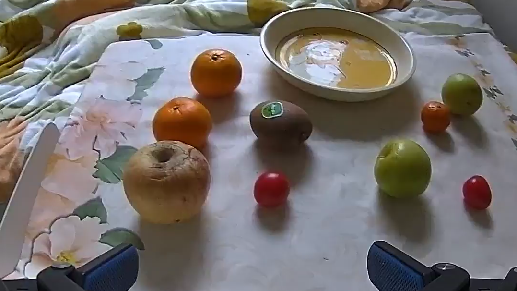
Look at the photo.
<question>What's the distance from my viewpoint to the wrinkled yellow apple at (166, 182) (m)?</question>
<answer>about 0.261 m</answer>
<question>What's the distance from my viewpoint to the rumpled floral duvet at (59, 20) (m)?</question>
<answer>about 0.850 m</answer>
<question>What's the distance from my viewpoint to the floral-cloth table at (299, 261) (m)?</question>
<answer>about 0.283 m</answer>
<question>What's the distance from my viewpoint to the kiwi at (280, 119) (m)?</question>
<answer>about 0.330 m</answer>
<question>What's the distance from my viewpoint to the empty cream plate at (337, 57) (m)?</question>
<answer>about 0.448 m</answer>
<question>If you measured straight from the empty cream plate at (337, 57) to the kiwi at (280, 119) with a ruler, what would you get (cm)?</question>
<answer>about 17.7 cm</answer>
